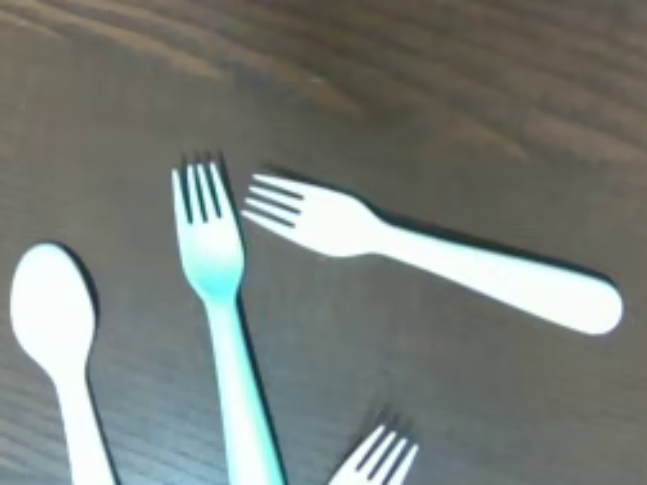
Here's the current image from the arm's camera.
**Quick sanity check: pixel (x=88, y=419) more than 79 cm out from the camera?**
nope

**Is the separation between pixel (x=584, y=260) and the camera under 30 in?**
yep

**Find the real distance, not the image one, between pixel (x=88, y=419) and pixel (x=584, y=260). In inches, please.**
about 9 in

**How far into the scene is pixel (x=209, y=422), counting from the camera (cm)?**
about 34 cm

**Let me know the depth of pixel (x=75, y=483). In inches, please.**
about 13 in

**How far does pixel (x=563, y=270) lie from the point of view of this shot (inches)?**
about 14 in

